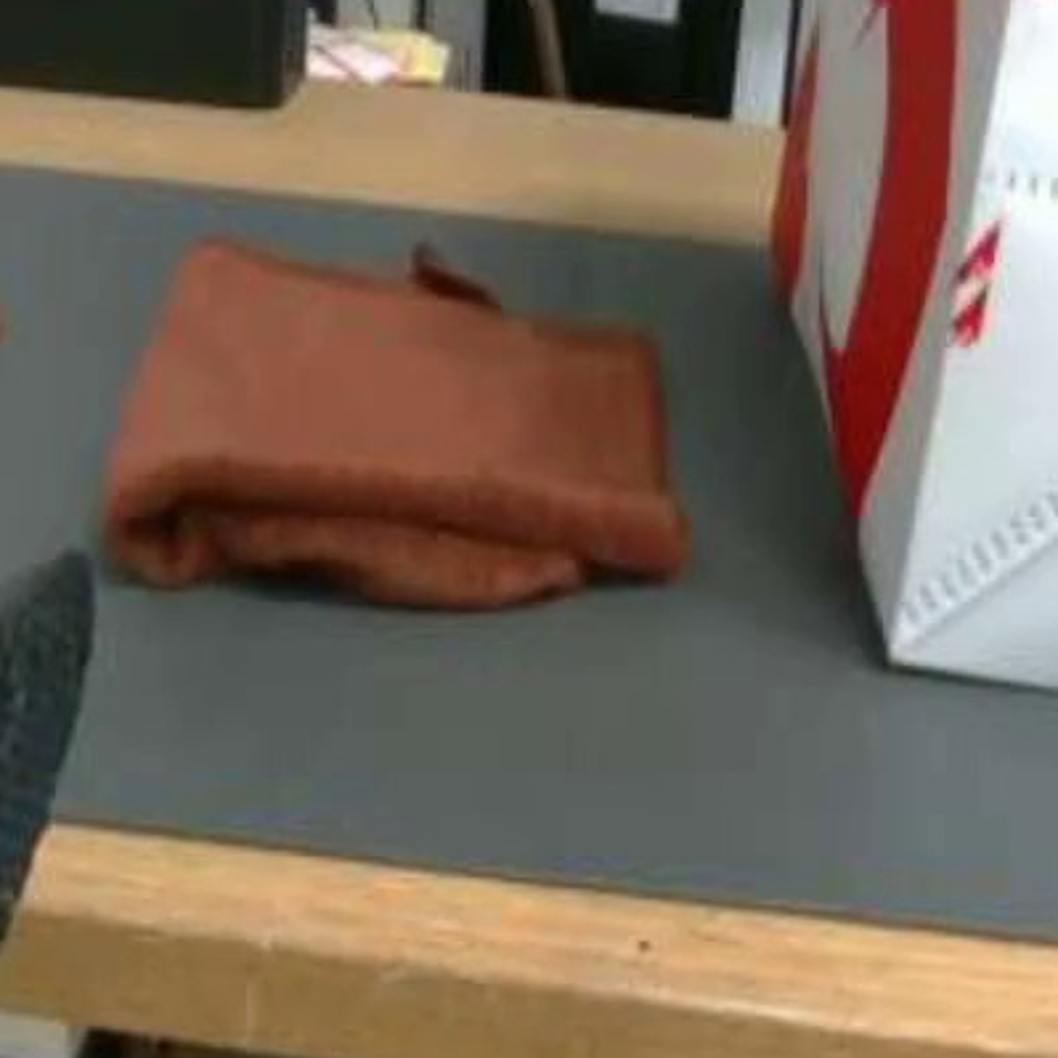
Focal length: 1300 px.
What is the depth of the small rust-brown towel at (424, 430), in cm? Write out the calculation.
Real size ≈ 16.3 cm
Opposite edges: (124, 407), (663, 449)
Apparent size = √((663 − 124)² + (449 − 407)²) = 541 px
Distance from the camera = focal length × real size / apparent size = 1300 × 16.3 / 541 = 39.2 cm
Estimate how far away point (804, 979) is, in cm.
26.2
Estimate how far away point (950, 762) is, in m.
0.32
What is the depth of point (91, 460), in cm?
40.9
